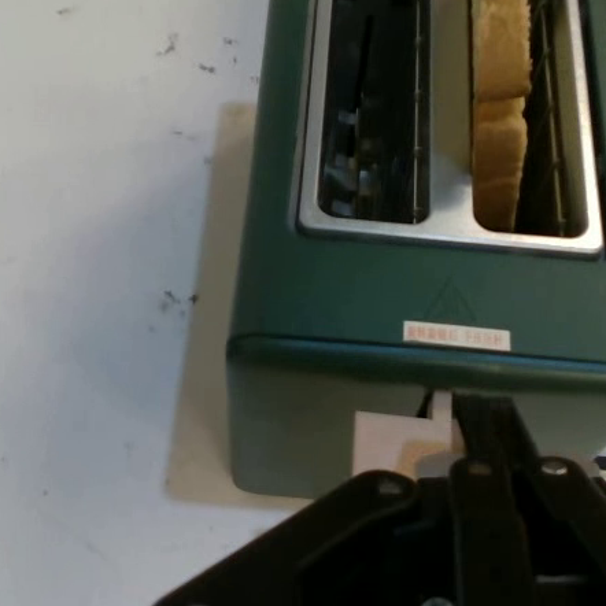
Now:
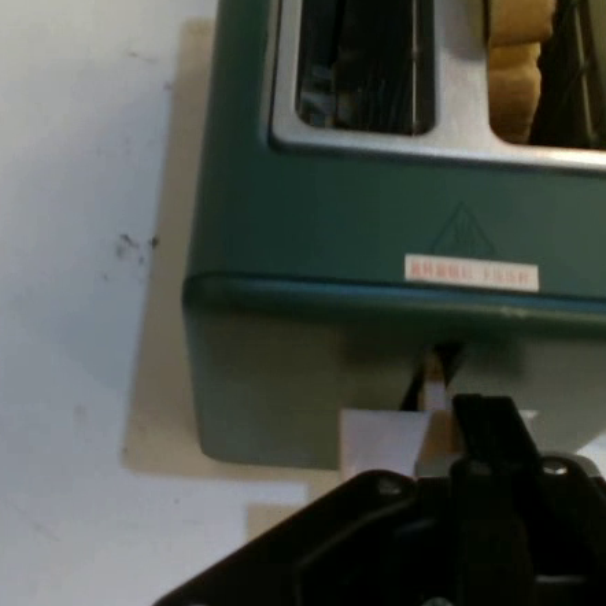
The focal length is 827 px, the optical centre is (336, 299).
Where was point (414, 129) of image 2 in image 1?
[415, 216]
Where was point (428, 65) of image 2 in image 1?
[426, 163]
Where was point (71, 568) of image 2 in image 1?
[120, 584]
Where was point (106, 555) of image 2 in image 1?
[149, 574]
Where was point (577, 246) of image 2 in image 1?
[543, 314]
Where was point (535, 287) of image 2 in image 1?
[507, 347]
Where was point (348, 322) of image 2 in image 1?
[357, 374]
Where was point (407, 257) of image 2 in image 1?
[405, 322]
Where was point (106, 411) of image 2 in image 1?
[150, 447]
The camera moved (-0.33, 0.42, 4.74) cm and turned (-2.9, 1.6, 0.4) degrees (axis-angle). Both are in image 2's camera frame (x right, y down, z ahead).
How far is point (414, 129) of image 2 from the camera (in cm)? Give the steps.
Match in image 1: (415, 216)
Lens distortion: small
Without the rotation = (415, 216) rotated by (2.9, -1.6, -0.4) degrees = (391, 173)
Disparity in y = 173 - 129 = 44 px
Pixels from centre = 173 - 299 = -126 px
Depth = (focal length · move down - pixels from centre · move ahead) / disparity = (827 · 0.42 - (-126) · 4.74) / 44 = (347.34 - (-597.24)) / 44 = 944.58 / 44 = 21.5 cm
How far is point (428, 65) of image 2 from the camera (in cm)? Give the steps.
Match in image 1: (426, 163)
Lens distortion: small
Without the rotation = (426, 163) rotated by (2.9, -1.6, -0.4) degrees = (402, 119)
Disparity in y = 119 - 65 = 54 px
Pixels from centre = 119 - 299 = -180 px
Depth = (focal length · move down - pixels from centre · move ahead) / disparity = (827 · 0.42 - (-180) · 4.74) / 54 = (347.34 - (-853.2)) / 54 = 1200.54 / 54 = 22.2 cm
